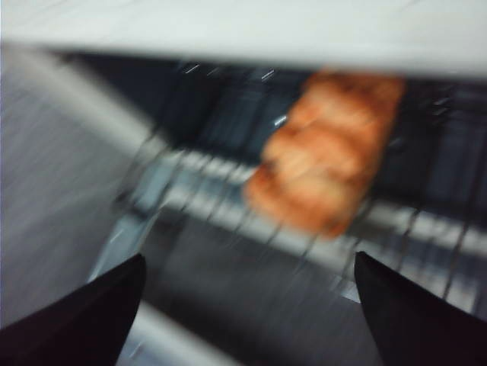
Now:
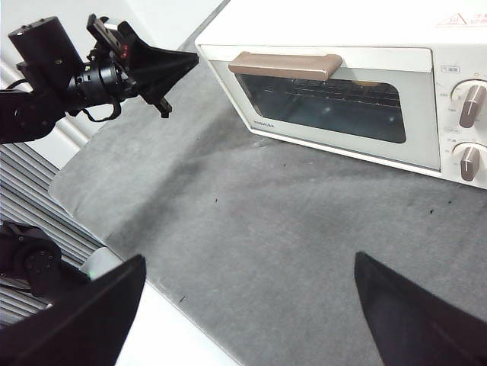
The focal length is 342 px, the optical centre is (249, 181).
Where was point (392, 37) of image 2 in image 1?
out of view
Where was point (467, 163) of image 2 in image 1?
out of view
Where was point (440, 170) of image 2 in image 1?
out of view
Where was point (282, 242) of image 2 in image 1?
out of view
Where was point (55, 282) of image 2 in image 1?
out of view
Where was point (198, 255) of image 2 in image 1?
out of view
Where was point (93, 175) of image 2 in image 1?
out of view
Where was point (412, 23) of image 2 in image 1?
out of view
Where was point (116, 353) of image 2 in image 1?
on the gripper
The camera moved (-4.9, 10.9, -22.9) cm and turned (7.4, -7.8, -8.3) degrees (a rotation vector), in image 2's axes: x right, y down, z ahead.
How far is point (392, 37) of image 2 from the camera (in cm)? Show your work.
Same point in image 1: out of view, so can't triangulate
Depth by eye ≈ 28.2 cm
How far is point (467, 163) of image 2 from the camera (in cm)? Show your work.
Same point in image 1: out of view, so can't triangulate
Depth by eye ≈ 31.3 cm
